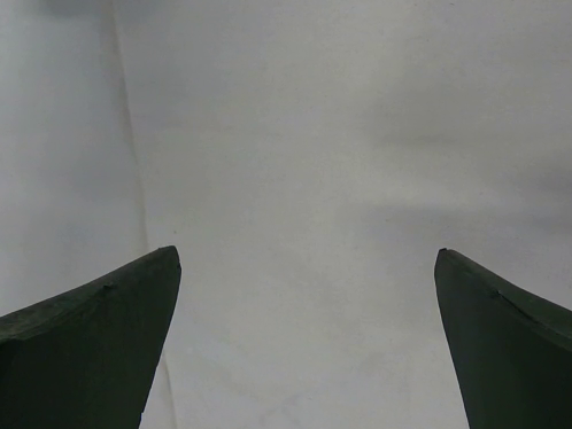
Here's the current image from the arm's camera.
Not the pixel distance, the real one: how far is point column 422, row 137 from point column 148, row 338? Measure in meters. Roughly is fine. 0.14 m.
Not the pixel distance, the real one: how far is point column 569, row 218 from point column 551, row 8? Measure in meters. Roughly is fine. 0.08 m.
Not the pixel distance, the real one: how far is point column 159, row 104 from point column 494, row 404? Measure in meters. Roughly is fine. 0.23 m.
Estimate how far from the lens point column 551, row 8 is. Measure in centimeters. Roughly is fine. 16 cm.
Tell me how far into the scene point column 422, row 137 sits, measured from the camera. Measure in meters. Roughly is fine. 0.20 m.
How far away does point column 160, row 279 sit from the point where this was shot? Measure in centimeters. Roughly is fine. 14 cm.
